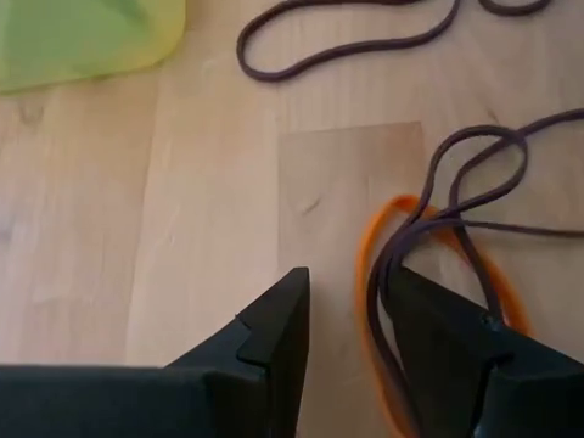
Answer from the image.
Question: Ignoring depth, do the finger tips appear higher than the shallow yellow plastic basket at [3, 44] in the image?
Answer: No.

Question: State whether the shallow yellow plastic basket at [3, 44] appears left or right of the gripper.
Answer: I'd say left.

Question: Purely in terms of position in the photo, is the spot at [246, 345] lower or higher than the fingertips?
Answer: The spot at [246, 345] is lower in the photo.

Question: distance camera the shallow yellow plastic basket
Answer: I'd say 13.2 centimeters.

